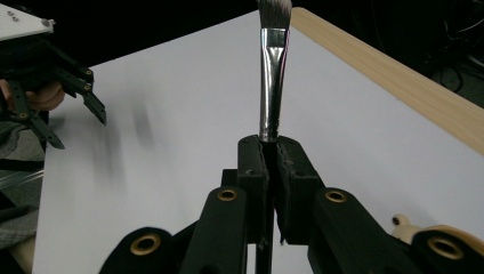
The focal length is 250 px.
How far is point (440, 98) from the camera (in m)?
0.378
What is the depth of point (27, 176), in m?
1.101
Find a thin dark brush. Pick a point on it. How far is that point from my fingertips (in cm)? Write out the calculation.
Where the fingertips would meet: at (261, 151), depth ≈ 11.2 cm
Thin dark brush: at (274, 19), depth ≈ 8.8 cm
Forward = object depth − fingertip depth = 8.8 − 11.2 = -2.4 cm
Right of the fingertips ≈ 0.3 cm
Down from the fingertips ≈ -4.8 cm
Straight-line distance = √(forward² + right² + down²) = √((-2.4)² + 0.3² + (-4.8)²) = 5.4 cm
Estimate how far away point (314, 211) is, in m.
0.068
